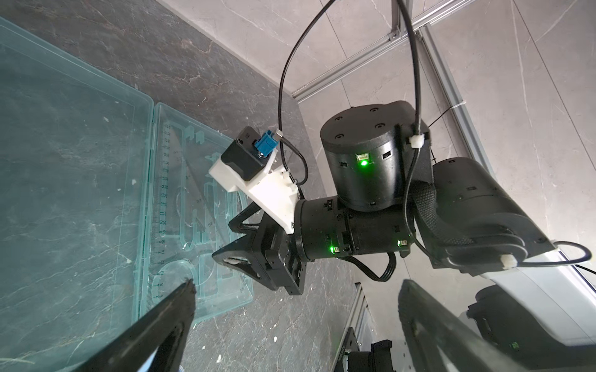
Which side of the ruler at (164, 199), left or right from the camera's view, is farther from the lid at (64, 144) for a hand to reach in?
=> right
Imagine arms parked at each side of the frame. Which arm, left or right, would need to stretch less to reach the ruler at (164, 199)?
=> left
